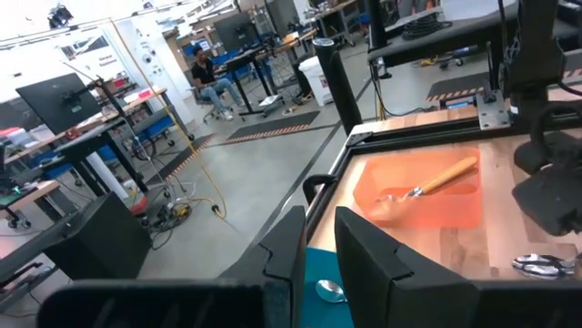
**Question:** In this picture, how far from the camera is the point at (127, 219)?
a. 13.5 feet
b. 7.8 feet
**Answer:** b

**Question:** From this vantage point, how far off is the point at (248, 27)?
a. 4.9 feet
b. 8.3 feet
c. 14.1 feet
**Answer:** c

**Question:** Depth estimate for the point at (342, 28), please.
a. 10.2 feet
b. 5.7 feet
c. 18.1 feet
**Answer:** c

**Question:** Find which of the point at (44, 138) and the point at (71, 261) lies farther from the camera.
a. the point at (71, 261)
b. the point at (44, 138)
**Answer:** b

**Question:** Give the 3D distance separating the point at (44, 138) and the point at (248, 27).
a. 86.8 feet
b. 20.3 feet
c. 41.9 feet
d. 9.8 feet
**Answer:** d

